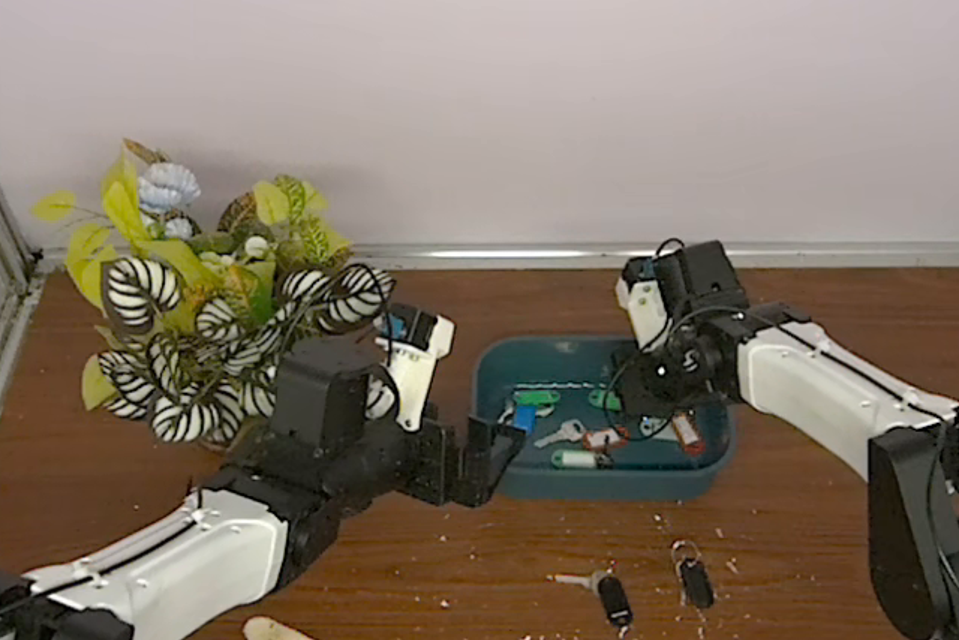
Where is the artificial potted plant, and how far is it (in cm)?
(216, 321), 87.6 cm
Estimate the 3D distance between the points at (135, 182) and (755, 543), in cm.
64.6
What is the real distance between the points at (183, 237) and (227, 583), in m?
0.42
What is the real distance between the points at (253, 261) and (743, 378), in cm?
43.5
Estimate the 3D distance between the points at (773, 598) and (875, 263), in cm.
48.2
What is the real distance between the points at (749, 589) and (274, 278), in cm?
50.7
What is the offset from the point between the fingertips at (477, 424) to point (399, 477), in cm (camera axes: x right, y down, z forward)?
-5.9, 3.2, -10.3
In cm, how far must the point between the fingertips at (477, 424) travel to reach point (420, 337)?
13.0
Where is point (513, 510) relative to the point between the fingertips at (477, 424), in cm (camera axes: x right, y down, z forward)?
3.5, 8.8, 11.1
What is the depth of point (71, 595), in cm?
51.4
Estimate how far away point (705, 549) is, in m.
1.00
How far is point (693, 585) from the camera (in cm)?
97.6
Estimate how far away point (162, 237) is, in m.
0.96
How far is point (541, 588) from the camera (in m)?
0.98
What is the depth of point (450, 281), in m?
1.24
